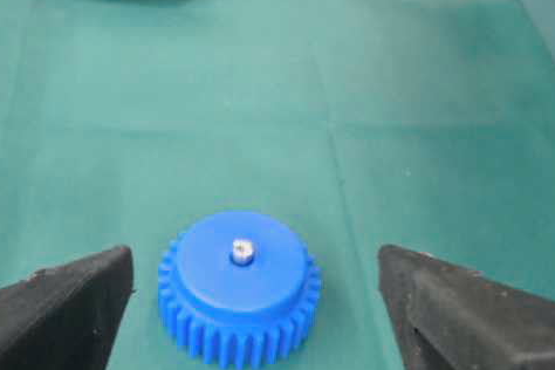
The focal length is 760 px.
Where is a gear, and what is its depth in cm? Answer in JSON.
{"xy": [240, 283], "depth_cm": 40.4}
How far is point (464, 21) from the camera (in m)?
0.693
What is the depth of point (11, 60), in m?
0.586
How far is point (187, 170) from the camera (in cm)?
52.3
